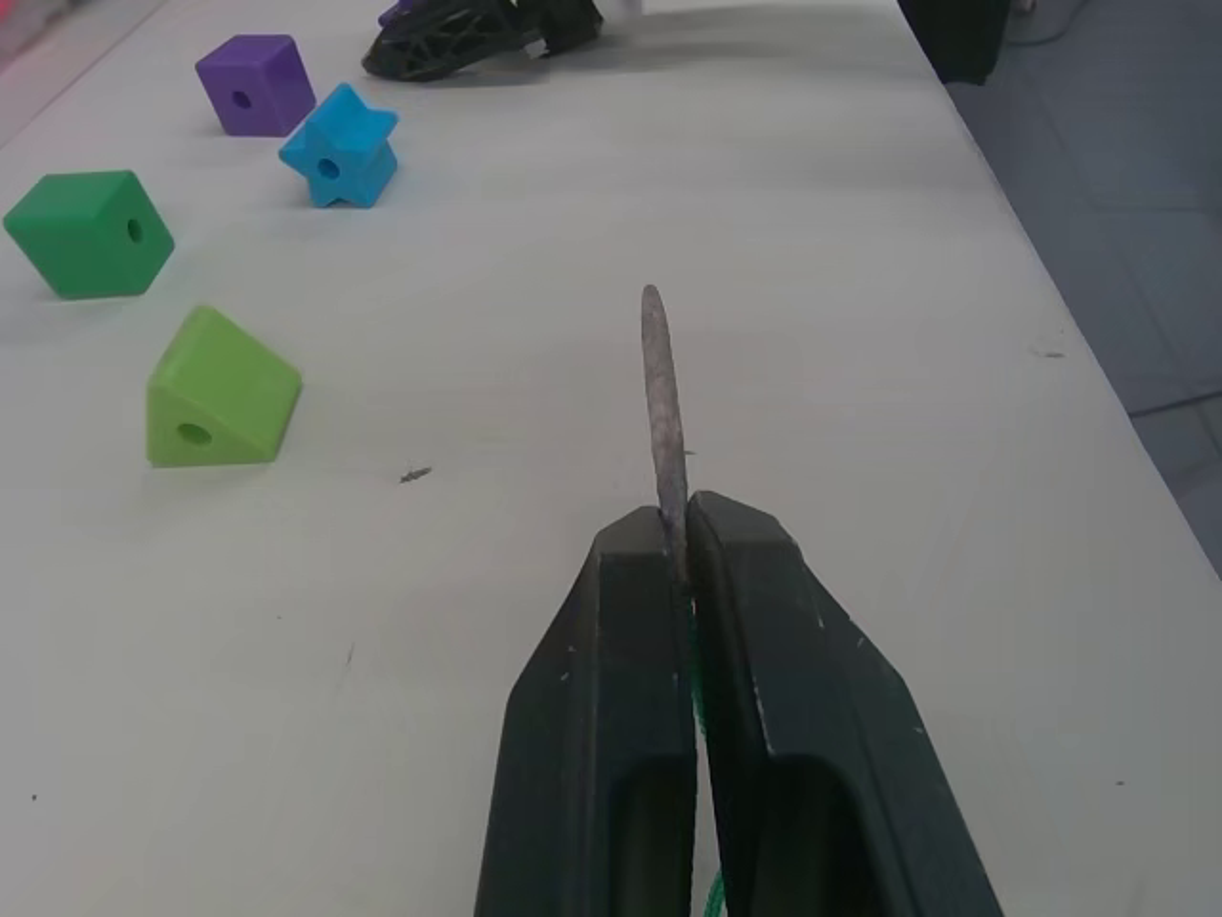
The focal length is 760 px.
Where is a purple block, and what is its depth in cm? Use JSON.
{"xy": [256, 85], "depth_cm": 28.5}
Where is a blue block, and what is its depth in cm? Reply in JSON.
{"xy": [340, 151], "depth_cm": 24.7}
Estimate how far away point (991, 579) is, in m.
0.148
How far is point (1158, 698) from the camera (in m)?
0.130
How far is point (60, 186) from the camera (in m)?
0.230
